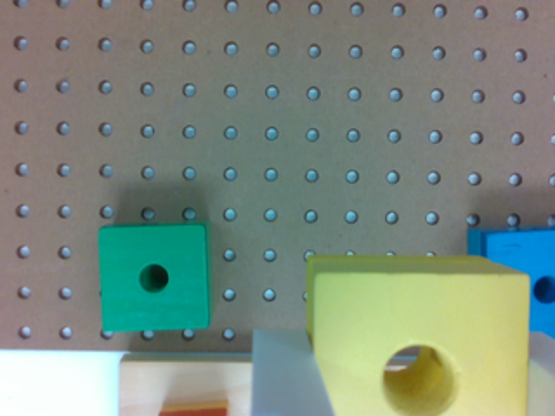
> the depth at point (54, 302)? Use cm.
33.3 cm
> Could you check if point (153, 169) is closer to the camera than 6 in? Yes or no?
No
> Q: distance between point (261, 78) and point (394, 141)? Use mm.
91 mm
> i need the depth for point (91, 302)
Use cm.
33.3 cm
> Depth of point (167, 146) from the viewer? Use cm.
32.7 cm
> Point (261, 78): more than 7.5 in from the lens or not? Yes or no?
Yes
